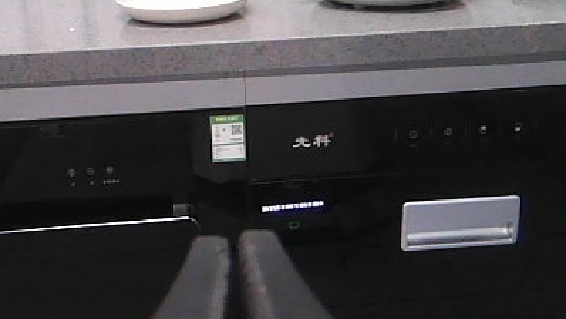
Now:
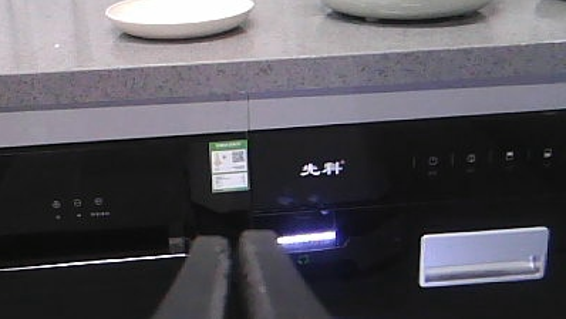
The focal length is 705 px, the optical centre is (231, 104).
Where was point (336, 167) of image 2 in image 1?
[325, 139]
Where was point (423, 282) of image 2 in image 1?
[404, 246]
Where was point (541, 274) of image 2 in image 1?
[513, 239]
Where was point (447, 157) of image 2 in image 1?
[426, 130]
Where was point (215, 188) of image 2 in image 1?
[215, 158]
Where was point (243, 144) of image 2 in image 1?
[241, 118]
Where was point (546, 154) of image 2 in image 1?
[517, 128]
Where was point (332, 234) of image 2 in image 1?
[321, 201]
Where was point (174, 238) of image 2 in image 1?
[178, 204]
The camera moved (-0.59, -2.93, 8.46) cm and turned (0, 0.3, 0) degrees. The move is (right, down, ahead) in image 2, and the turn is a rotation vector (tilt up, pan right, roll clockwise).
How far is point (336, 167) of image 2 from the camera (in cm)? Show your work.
In image 1: (325, 139)
Lens distortion: small
Corrected for the turn = (325, 139) rotated by (0, -0.3, 0) degrees = (321, 139)
Parallax in y = 139 - 167 = -28 px
Pixels from centre = 139 - 104 = 35 px
Depth = (focal length * move down - pixels from centre * move ahead) / parallax = (705 * (-2.93) - 35 * 8.46) / (-28) = (-2065.65 - 296.1) / (-28) = -2361.75 / (-28) = 84.3 cm
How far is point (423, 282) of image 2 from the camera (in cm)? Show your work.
In image 1: (404, 246)
Lens distortion: small
Corrected for the turn = (404, 246) rotated by (0, -0.3, 0) degrees = (400, 246)
Parallax in y = 246 - 282 = -36 px
Pixels from centre = 246 - 104 = 142 px
Depth = (focal length * move down - pixels from centre * move ahead) / parallax = (705 * (-2.93) - 142 * 8.46) / (-36) = (-2065.65 - 1201.32) / (-36) = -3266.97 / (-36) = 90.7 cm
